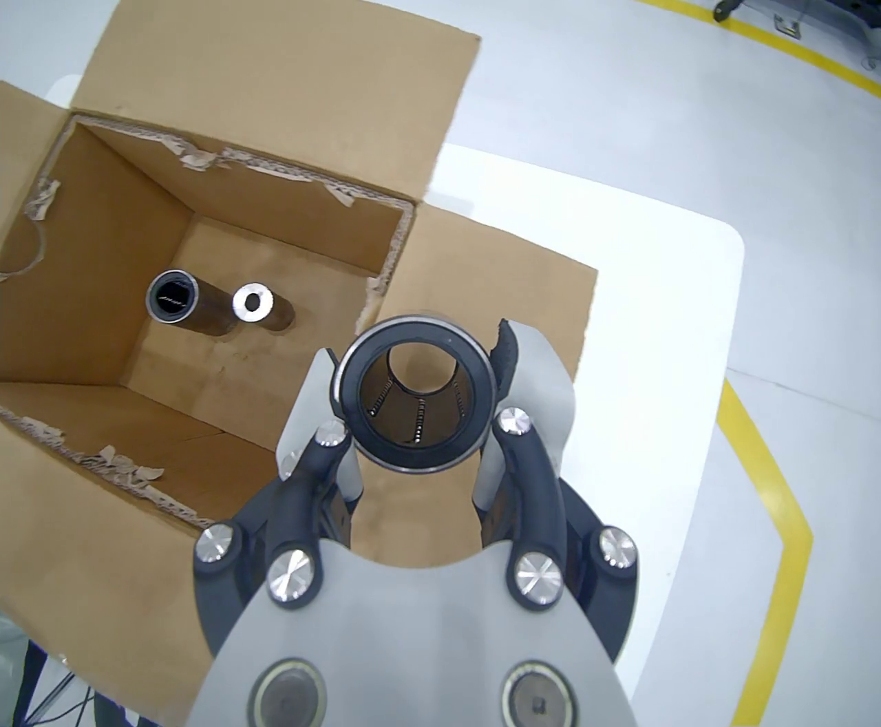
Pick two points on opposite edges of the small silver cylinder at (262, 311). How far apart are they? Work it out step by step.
Real size ≈ 3.4 cm
Opposite edges: (258, 324), (270, 289)
Size in the image = √((270 − 258)² + (324 − 289)²) = 37 px
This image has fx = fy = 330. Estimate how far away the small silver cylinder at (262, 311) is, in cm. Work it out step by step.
Depth = focal length × real size ÷ size in the image = 330 × 3.4 ÷ 37 = 30.3 cm
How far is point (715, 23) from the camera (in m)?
1.125
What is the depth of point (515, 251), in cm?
19.5
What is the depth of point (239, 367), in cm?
34.9
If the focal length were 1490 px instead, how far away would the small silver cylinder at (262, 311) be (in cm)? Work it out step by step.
Depth = focal length × real size ÷ size in the image = 1490 × 3.4 ÷ 37 = 136.9 cm
